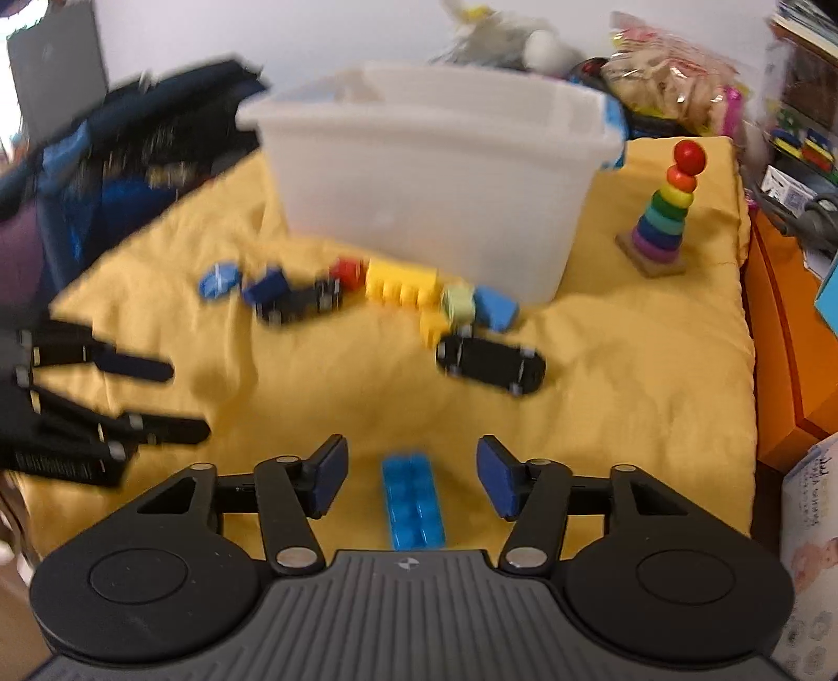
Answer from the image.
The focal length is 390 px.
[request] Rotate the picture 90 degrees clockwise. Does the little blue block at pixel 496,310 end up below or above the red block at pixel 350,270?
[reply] Below.
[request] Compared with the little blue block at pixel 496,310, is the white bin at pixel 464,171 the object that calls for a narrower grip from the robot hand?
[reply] No.
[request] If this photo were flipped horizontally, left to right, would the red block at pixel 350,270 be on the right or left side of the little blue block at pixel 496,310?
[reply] Right.
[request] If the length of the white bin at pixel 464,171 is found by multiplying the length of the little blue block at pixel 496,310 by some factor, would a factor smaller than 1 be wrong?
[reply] Yes.
